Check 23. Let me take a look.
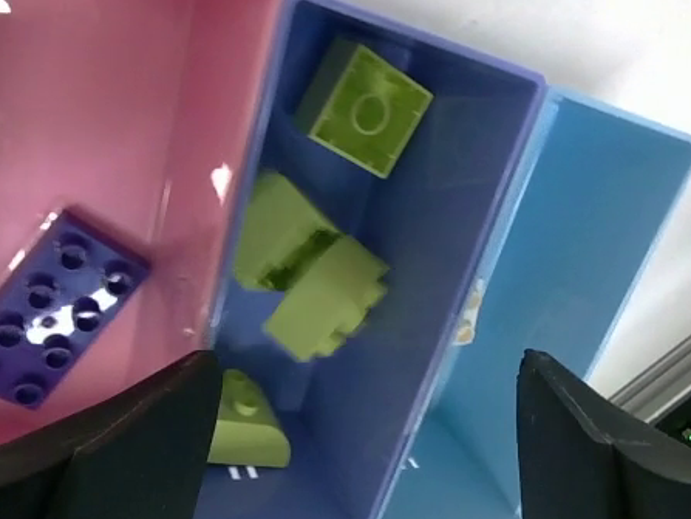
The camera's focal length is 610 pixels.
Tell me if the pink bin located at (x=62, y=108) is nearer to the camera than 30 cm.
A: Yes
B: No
A
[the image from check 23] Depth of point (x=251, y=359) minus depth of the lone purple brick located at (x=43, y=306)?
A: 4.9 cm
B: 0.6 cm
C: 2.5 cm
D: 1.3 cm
A
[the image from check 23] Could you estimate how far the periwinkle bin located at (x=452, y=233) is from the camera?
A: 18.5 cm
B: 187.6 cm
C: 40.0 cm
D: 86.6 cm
A
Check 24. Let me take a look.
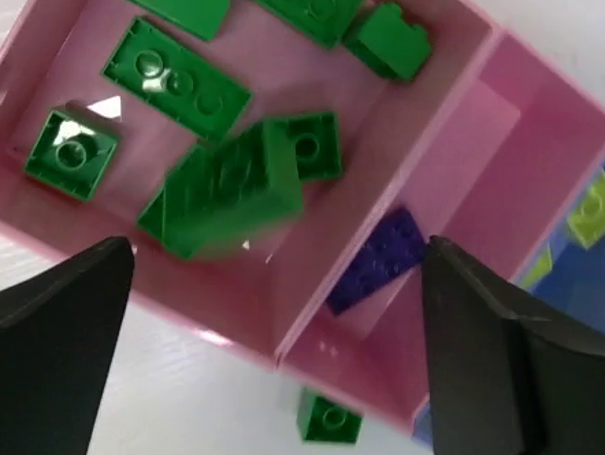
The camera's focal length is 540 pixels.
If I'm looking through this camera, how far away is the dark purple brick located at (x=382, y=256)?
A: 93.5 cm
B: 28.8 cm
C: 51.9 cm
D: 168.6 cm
B
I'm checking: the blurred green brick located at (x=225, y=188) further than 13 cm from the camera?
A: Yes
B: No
A
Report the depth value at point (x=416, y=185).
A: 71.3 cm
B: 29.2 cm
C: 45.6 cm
B
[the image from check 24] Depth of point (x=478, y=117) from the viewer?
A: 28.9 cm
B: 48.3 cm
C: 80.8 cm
A
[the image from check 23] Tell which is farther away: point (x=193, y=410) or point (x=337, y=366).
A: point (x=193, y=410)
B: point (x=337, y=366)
B
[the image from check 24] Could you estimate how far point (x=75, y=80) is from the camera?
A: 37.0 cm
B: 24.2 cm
B
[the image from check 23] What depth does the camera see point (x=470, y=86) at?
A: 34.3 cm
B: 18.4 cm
B
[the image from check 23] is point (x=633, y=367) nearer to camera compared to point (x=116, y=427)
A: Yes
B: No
B
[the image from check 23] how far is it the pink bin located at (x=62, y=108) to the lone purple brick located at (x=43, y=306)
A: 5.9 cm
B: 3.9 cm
A
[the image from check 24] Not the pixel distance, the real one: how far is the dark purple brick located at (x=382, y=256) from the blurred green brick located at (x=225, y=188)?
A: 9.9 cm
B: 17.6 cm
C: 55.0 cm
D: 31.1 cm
A
